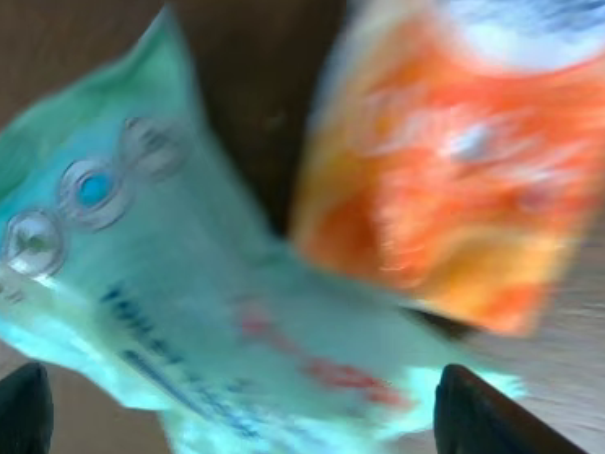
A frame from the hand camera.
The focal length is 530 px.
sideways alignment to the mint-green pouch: 3.0 cm left
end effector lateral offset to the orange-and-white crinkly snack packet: 5.0 cm right
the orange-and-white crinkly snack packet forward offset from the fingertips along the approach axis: 2.7 cm
